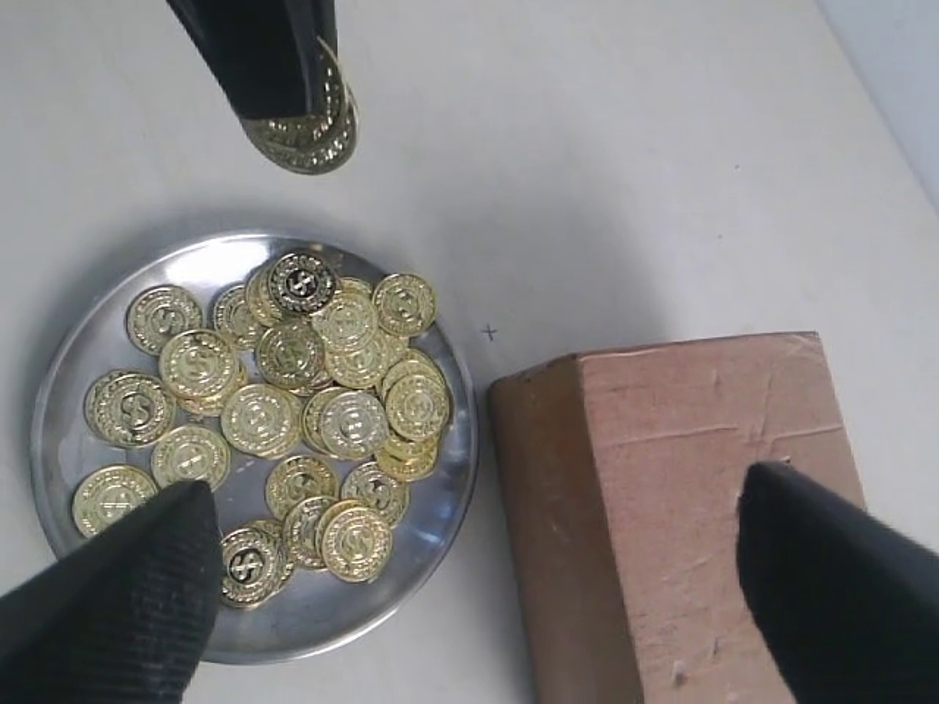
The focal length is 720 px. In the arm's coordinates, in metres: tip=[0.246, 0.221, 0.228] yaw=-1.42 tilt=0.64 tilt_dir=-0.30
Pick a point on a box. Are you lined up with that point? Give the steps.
Box: pixel (627, 448)
Going straight down, the gripper lands at: (299, 492)
Offset right in the image ≈ 0.120 m
Offset up in the image ≈ 0.020 m
Image right, in the arm's axes = (cos(yaw), sin(yaw)) = (cos(-1.42), sin(-1.42)) = (0.150, -0.989)
Image up, in the arm's axes = (-sin(yaw), cos(yaw)) = (0.989, 0.150)
Move = offset right * image right + offset up * image up = 0.120 * (0.150, -0.989) + 0.020 * (0.989, 0.150) = (0.038, -0.116) m
New position = tip + move = (0.246, 0.221) + (0.038, -0.116) = (0.284, 0.105) m
Distance to move = sqrt(0.038^2 + (-0.116)^2) = 0.122 m
Lined up (within 0.02 m)? 0.122 >= 0.02, so no
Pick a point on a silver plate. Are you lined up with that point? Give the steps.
Silver plate: pixel (317, 615)
Going straight down, the gripper lands at: (299, 492)
Offset right in the image ≈ 0.011 m
Offset up in the image ≈ -0.055 m
Image right, in the arm's axes = (cos(yaw), sin(yaw)) = (cos(-1.42), sin(-1.42)) = (0.150, -0.989)
Image up, in the arm's axes = (-sin(yaw), cos(yaw)) = (0.989, 0.150)
Move = offset right * image right + offset up * image up = 0.011 * (0.150, -0.989) + (-0.055) * (0.989, 0.150) = (-0.053, -0.019) m
New position = tip + move = (0.246, 0.221) + (-0.053, -0.019) = (0.193, 0.202) m
Distance to move = sqrt((-0.053)^2 + (-0.019)^2) = 0.056 m
Lined up (within 0.02 m)? 0.056 >= 0.02, so no
